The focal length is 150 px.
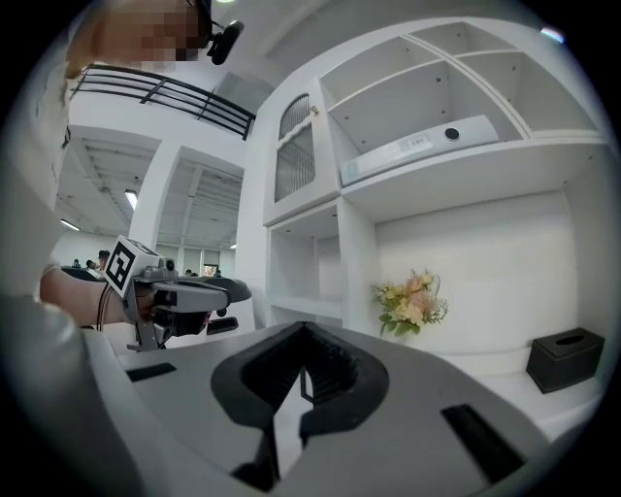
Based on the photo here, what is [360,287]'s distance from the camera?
1.031 ft

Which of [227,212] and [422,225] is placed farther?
[227,212]

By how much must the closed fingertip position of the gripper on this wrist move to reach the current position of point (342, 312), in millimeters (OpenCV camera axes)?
(76, 72, 170)

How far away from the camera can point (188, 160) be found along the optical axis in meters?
1.35

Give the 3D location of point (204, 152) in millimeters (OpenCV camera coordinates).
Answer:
(-1121, -1052, 1226)

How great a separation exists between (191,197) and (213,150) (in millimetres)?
1278

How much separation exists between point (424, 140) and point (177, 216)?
13.417 ft

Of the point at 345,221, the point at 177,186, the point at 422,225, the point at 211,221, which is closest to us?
the point at 345,221

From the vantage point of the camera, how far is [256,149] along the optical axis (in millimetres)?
1398

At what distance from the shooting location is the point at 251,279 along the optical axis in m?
1.06

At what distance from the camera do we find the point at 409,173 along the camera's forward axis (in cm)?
21.2

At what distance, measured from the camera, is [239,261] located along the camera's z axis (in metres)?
1.28

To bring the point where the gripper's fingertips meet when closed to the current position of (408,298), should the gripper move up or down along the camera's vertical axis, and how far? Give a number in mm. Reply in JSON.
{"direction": "down", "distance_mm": 62}

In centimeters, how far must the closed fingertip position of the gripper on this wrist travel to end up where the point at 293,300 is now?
33.1

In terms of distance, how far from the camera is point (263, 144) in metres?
1.27

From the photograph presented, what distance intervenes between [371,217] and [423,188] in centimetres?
18.7

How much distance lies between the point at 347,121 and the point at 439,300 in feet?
2.04

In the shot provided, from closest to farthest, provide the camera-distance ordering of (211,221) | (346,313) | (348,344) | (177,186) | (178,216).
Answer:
1. (348,344)
2. (346,313)
3. (177,186)
4. (178,216)
5. (211,221)

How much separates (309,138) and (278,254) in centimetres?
38.7

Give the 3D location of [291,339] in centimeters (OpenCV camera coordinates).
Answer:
(-1.1, 6.3, 9.4)

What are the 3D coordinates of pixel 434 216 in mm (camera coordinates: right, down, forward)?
(379, -98, 353)

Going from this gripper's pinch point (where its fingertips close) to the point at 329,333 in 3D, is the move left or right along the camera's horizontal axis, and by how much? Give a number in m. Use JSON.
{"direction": "right", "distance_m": 0.022}

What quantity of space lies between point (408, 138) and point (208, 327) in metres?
0.92

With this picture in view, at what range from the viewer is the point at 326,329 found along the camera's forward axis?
98 mm

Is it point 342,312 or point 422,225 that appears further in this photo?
point 422,225

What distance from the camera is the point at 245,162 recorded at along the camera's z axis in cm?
157.1

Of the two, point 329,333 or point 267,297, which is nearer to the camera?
point 329,333
